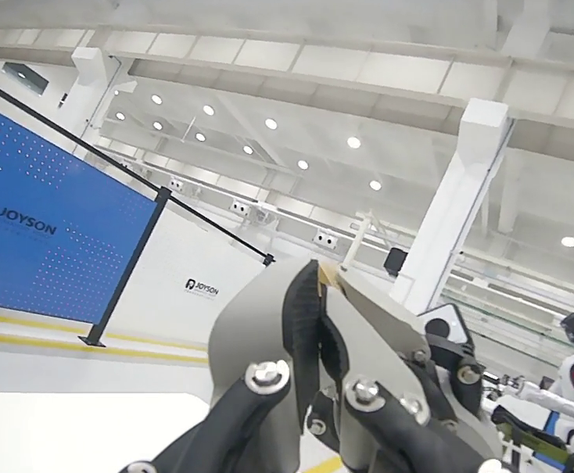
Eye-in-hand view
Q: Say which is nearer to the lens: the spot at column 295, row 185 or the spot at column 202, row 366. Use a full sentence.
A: It looks like the spot at column 202, row 366 is nearer.
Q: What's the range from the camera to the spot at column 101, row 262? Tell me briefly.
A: 2.48 metres.
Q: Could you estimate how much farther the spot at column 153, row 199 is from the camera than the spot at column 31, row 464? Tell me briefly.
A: The spot at column 153, row 199 is farther by 2.29 metres.
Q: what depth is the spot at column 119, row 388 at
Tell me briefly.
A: 2.03 metres, roughly.
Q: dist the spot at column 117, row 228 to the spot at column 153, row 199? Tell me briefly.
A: Roughly 0.31 metres.
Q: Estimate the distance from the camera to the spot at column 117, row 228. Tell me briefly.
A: 2.51 metres.
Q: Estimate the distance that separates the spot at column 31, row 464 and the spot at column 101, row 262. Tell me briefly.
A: Somewhere around 2.28 metres.
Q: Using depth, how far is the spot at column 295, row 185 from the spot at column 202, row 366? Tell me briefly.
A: roughly 5.94 metres
